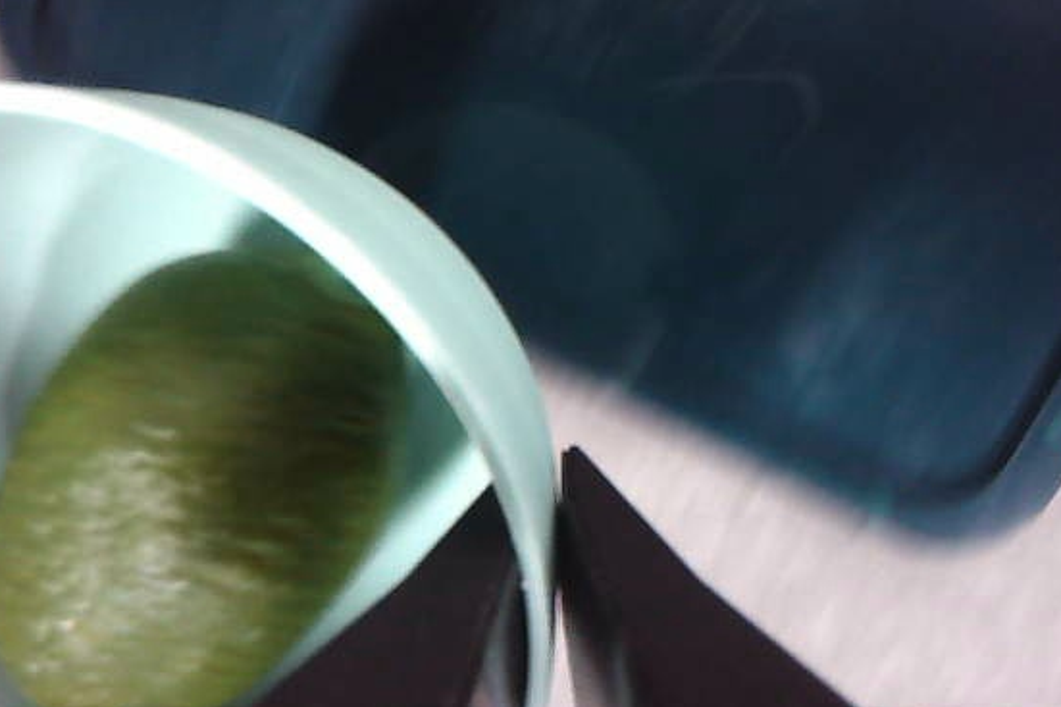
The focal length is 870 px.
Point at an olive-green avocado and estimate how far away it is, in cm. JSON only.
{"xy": [185, 474], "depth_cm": 12.3}
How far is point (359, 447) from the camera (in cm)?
13.9
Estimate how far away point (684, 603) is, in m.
0.081
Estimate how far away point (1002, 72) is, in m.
0.177
